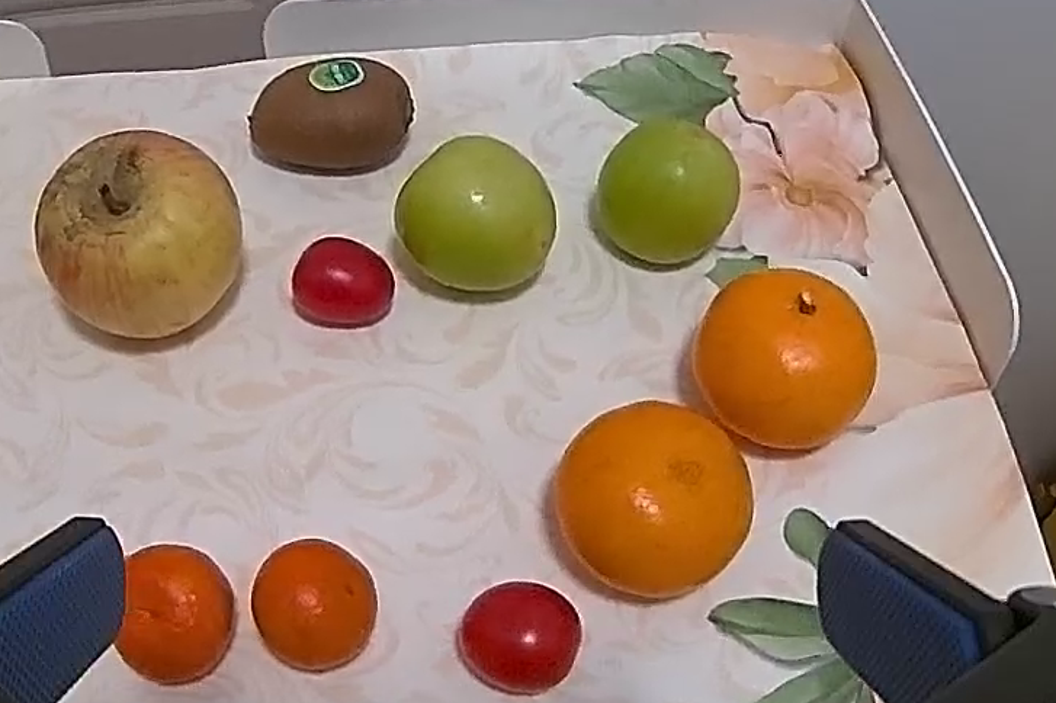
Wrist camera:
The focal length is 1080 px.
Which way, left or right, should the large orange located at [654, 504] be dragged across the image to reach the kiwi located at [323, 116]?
Left
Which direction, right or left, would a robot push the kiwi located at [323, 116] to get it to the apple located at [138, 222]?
Left
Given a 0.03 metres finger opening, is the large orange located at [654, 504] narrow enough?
Nope
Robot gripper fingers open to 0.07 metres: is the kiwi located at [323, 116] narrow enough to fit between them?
Yep
